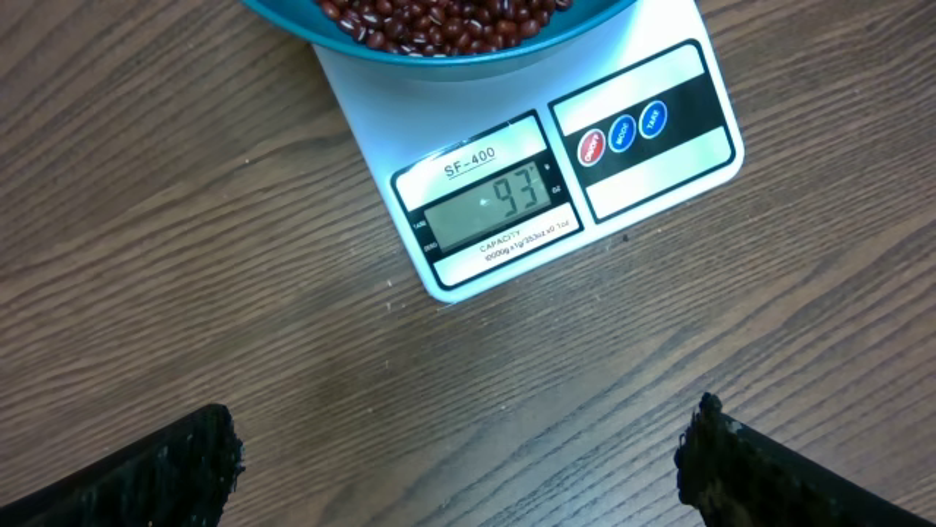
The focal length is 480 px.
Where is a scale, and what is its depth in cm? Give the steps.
Position in the image: (524, 160)
Endpoints: (376, 180), (706, 31)
Size in the image = √((706 - 376)² + (180 - 31)²) = 362 px
Physical size ≈ 15.1 cm
Depth = focal length · physical size / size in the image = 480 · 15.1 / 362 = 20.0 cm
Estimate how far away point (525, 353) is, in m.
0.226
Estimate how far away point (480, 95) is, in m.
0.197
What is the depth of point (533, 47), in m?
0.120
